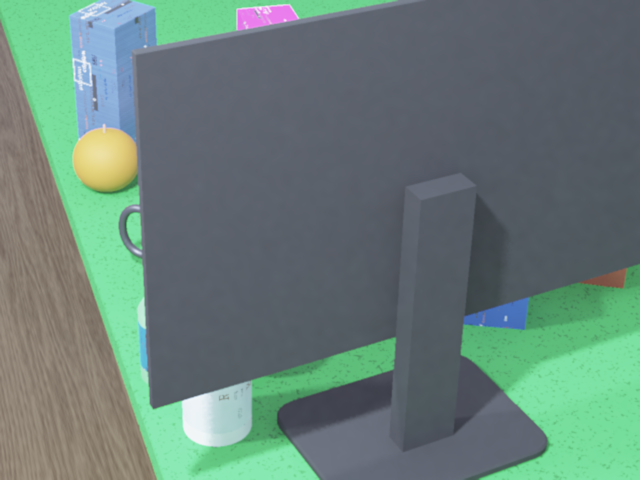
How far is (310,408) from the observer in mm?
1363

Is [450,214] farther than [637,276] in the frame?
No

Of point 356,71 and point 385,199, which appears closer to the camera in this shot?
point 356,71

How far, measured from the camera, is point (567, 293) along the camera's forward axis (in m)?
1.560

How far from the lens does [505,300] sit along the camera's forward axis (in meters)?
1.318

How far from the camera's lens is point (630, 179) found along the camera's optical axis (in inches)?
51.93

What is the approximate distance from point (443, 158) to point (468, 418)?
291 mm

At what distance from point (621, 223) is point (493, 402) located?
8.35 inches

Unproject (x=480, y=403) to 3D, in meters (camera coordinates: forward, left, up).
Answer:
(1.376, -0.156, -0.159)

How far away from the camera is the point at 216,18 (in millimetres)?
2182

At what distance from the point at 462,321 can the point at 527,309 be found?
285 millimetres

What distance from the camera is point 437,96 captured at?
1.158 metres

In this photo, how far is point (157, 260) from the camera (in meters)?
1.103

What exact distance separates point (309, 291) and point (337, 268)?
3.1 centimetres

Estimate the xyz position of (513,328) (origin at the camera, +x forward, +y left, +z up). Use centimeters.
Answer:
(149.9, -20.4, -9.4)

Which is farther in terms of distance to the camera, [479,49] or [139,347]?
[139,347]

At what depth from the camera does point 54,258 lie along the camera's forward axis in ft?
10.141
